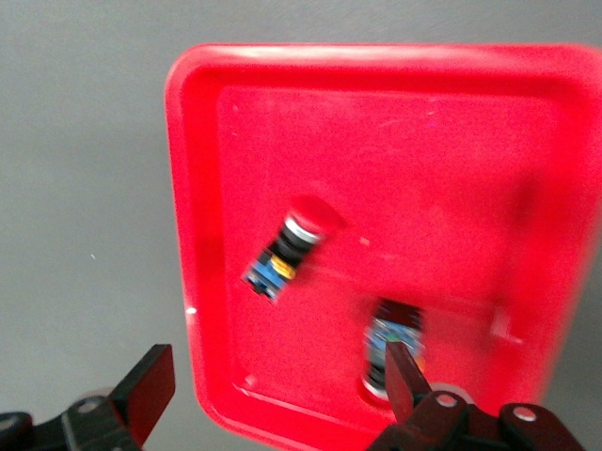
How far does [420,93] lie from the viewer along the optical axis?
0.22 meters

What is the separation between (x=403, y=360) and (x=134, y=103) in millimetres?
277

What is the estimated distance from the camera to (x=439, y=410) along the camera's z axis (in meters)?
0.10

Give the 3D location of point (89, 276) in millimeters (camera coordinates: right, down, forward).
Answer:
(-225, 50, 381)

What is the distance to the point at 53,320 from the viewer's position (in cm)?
43.0

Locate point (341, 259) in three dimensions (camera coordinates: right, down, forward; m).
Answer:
(0.029, 0.023, 0.277)

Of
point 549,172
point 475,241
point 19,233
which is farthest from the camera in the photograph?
point 19,233

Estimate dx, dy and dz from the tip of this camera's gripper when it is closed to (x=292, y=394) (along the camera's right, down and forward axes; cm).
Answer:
(-0.1, 9.4, 18.0)

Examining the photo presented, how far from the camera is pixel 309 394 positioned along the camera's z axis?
0.34 meters

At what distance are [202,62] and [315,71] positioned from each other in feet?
0.24

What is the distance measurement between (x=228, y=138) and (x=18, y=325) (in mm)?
404

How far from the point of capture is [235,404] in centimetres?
35.5

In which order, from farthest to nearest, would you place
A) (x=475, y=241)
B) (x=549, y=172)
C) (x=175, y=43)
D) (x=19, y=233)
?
1. (x=19, y=233)
2. (x=175, y=43)
3. (x=475, y=241)
4. (x=549, y=172)

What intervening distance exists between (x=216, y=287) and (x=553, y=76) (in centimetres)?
27.5

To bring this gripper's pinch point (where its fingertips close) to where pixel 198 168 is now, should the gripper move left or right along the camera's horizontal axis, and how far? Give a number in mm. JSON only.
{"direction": "left", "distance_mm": 68}

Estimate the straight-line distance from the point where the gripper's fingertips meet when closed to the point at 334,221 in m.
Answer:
0.12

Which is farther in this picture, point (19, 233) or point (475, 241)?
point (19, 233)

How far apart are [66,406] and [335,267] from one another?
45.5 cm

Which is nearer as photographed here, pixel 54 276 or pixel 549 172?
pixel 549 172

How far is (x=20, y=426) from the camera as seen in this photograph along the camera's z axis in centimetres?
9.8

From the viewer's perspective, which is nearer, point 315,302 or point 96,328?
point 315,302

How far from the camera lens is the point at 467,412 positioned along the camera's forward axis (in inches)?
4.00

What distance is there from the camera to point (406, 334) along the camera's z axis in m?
0.25

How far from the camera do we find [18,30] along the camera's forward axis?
0.30m

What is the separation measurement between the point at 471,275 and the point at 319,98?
15.8cm

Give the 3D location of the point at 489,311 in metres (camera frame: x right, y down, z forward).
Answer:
(0.129, 0.057, 0.252)

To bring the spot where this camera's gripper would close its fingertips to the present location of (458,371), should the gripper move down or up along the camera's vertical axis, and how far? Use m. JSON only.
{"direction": "down", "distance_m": 0.046}
